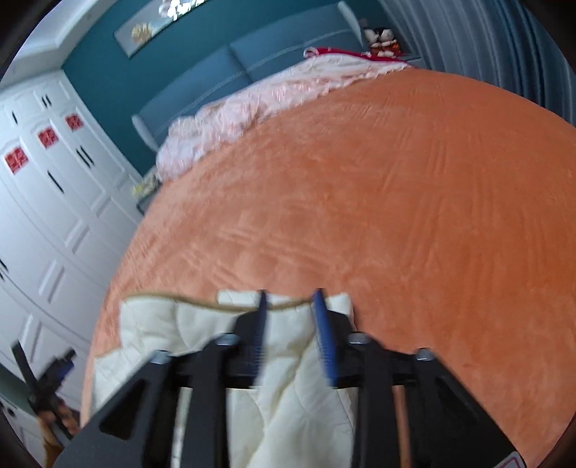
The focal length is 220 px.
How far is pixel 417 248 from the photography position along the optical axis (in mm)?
235

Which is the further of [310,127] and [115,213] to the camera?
[115,213]

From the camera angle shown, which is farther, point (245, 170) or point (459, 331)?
point (245, 170)

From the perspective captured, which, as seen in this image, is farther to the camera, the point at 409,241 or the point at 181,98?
the point at 181,98

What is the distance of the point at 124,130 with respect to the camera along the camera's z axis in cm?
147.1

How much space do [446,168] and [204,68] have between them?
69.51 inches

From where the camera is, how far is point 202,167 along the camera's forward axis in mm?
1052

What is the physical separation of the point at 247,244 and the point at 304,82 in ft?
3.67

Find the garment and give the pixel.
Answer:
(288, 389)

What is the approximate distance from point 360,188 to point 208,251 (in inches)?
13.07

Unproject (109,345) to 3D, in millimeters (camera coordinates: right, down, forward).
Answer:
(-497, 289, 419)

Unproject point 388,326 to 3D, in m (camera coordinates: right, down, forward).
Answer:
(0.100, 0.085, 0.196)

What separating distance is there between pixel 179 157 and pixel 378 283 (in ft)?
4.55

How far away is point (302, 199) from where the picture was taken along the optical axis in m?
0.41

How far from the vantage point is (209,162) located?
1.05m

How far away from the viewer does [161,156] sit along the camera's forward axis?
131.6cm

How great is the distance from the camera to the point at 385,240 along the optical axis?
26.7 centimetres

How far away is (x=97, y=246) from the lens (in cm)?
118.2
